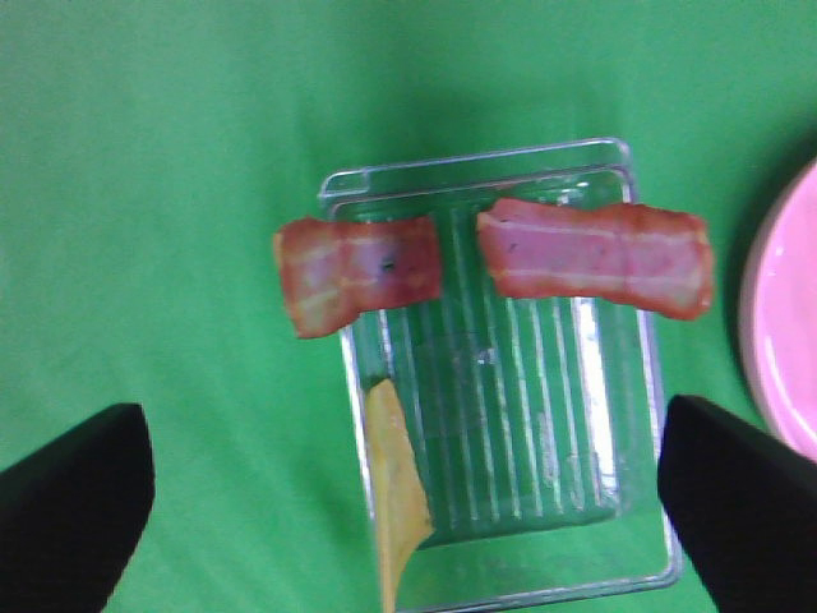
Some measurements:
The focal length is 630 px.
Operator: What's the approach distance from the fingertips to the bacon near column 642, row 256?
Robot: approx. 137 millimeters
Operator: How much space is there between your fingertips and the plate near column 779, row 293?
Robot: approx. 275 millimeters
Operator: Tell me which way, left or right, the TCP should go for the bacon near column 642, row 256.
Robot: right
